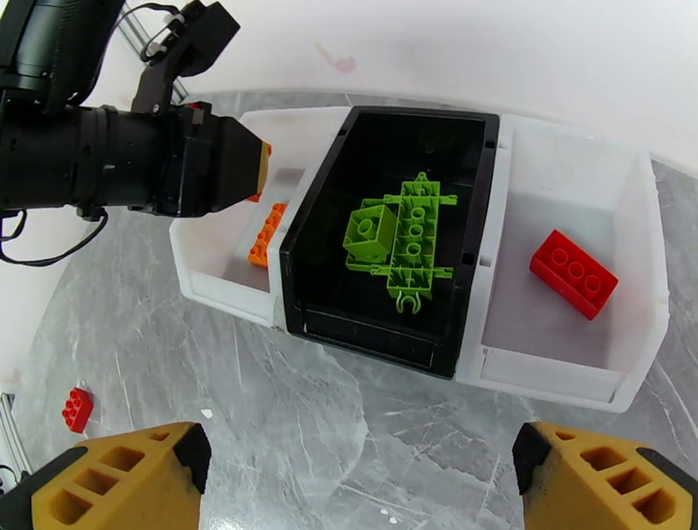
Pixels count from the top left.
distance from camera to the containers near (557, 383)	18.1 centimeters.
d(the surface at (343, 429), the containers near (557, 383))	14.9 centimeters.
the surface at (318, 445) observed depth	24.2 centimeters.
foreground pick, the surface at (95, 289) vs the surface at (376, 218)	The surface at (376, 218).
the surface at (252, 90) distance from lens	51.5 centimeters.
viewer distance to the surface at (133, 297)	37.1 centimeters.
